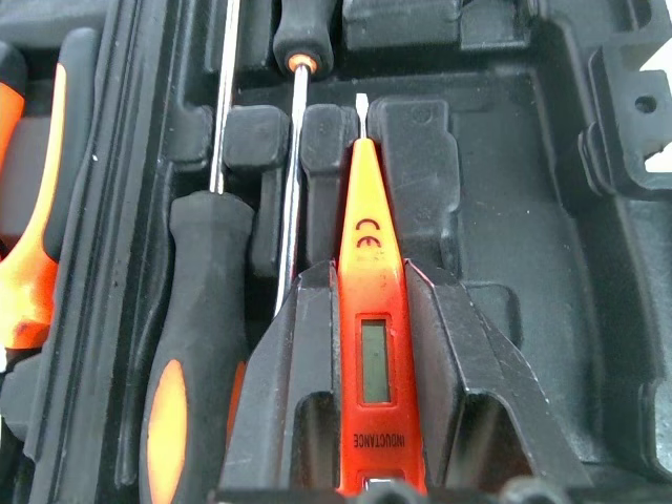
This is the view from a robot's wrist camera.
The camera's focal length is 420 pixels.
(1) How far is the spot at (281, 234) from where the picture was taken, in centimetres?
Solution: 11.3 centimetres
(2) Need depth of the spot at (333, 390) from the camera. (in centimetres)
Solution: 6.1 centimetres
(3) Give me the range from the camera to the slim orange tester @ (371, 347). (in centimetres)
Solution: 8.6 centimetres
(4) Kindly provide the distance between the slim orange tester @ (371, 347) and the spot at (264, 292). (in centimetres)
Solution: 3.9 centimetres
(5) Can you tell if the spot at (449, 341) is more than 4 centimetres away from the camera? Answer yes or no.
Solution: Yes
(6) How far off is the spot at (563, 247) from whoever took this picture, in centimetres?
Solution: 11.3 centimetres
